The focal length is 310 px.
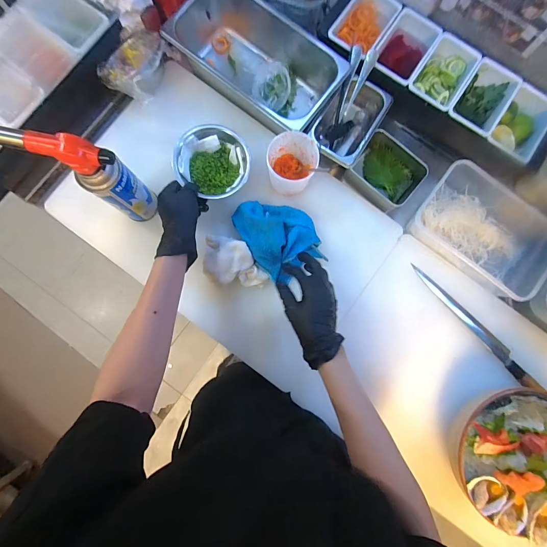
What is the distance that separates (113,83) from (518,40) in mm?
778

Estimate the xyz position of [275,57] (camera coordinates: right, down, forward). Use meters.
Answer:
(0.005, -0.470, 0.666)

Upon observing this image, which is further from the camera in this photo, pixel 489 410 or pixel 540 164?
pixel 540 164

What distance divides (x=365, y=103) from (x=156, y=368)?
649 millimetres

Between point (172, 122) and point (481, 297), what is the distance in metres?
0.739

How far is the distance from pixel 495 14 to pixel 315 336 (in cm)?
67.7

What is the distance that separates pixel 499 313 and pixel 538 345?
90mm

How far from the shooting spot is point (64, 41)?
1.876 ft

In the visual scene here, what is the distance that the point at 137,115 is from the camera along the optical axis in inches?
24.98

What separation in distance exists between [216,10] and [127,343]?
2.210 ft

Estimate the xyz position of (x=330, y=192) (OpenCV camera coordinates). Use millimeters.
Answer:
(118, -166, 627)

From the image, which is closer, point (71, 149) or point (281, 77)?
point (71, 149)

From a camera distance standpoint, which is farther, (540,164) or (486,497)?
(540,164)

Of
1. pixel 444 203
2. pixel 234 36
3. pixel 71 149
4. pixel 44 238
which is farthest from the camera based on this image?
pixel 44 238

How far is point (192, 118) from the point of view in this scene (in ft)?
2.190

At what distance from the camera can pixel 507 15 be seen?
552 mm

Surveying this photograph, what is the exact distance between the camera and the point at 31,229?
1693 millimetres

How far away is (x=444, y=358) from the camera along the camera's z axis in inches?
24.82

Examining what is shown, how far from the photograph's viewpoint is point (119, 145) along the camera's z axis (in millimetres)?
614

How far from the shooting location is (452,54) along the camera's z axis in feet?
2.061

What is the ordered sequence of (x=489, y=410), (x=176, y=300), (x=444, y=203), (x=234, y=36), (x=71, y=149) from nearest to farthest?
(x=71, y=149) < (x=176, y=300) < (x=489, y=410) < (x=444, y=203) < (x=234, y=36)

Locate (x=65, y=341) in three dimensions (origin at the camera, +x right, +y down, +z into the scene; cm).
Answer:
(-126.5, 41.3, 185.5)

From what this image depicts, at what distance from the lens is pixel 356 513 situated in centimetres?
37.3
